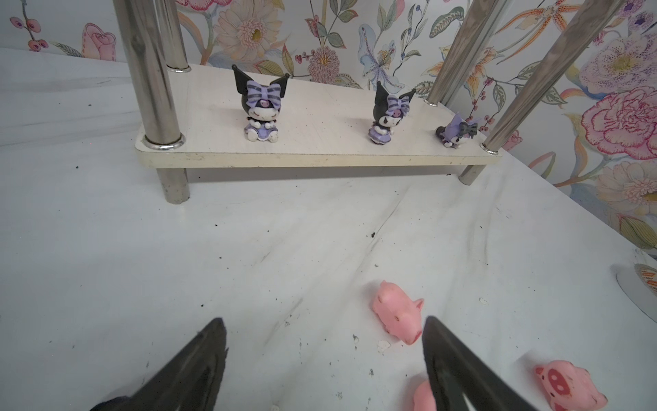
By the rule that equal-sized things look smaller with distance, which of two equal-sized objects at these positions would seem smallest, the purple figurine located at (261, 97) or the purple-white figurine located at (459, 130)?
the purple-white figurine
Coming at the purple figurine located at (261, 97) from the side opposite the purple-white figurine located at (459, 130): is that the right or left in the camera image?
left
Would pulling the purple figurine located at (261, 97) toward the purple-white figurine located at (459, 130) mean dragging it to the right in the image?
yes
If the camera's view of one object were obstructed by the other after lining them up, which would be doing the obstructing, the purple-white figurine located at (459, 130) or the purple figurine located at (261, 97)?
the purple figurine
